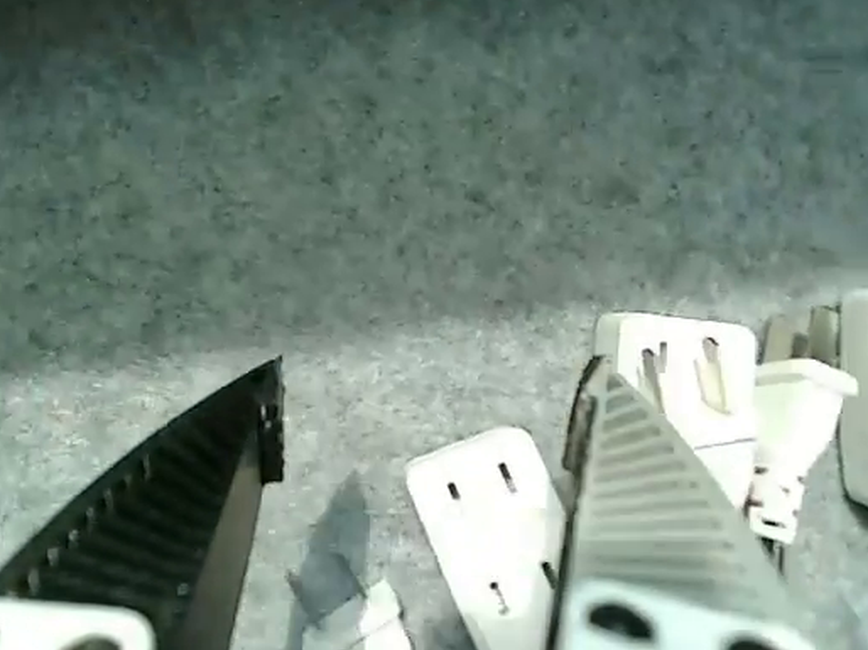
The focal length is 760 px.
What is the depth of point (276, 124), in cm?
18.0
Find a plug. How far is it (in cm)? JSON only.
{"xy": [357, 623], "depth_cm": 17.4}
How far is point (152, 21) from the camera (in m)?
0.18
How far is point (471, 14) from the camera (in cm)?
18.0
